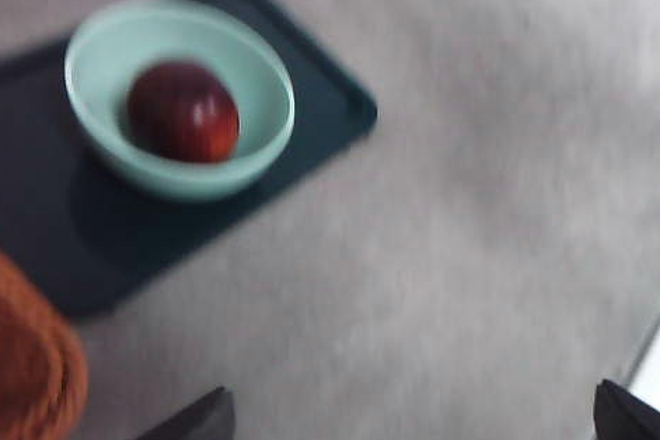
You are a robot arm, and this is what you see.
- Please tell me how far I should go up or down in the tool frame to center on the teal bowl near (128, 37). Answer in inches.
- Up by 2.2in.
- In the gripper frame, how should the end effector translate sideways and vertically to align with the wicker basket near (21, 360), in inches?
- Left by 6.6in, down by 2.7in.
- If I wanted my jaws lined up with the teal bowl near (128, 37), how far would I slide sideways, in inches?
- Left by 6.8in.
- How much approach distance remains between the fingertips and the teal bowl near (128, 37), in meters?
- 0.297m.
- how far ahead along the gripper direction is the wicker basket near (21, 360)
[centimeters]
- 13.1cm.
